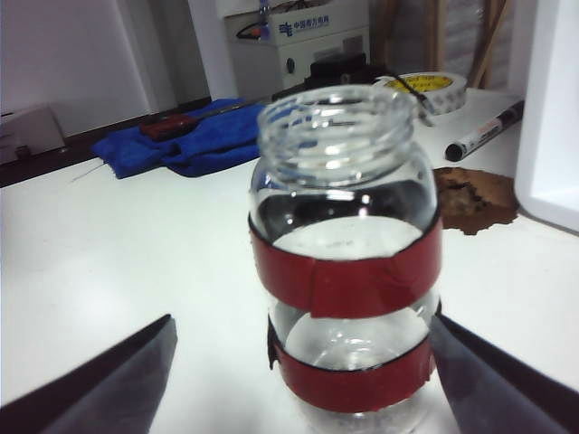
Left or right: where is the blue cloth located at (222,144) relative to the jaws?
left
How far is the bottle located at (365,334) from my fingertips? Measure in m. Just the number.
0.042
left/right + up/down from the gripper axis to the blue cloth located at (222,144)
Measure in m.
0.072 to the left, 0.076 down
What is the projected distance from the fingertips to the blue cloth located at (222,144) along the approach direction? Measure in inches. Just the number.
13.2
